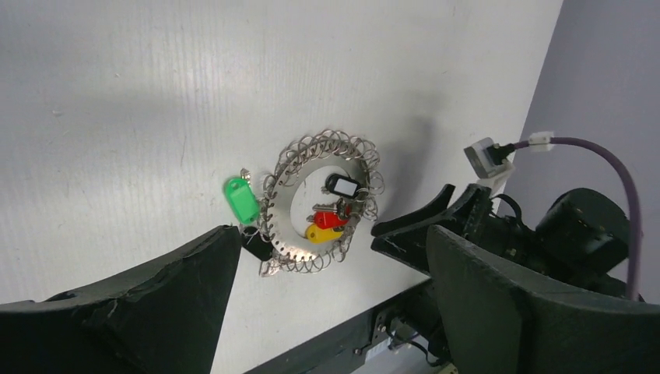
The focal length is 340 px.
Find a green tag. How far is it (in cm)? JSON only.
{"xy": [239, 195], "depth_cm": 30.3}
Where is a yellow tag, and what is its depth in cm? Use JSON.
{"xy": [319, 235], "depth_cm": 38.5}
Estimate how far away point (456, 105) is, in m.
0.462
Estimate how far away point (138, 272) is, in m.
0.091
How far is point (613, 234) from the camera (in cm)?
28.8
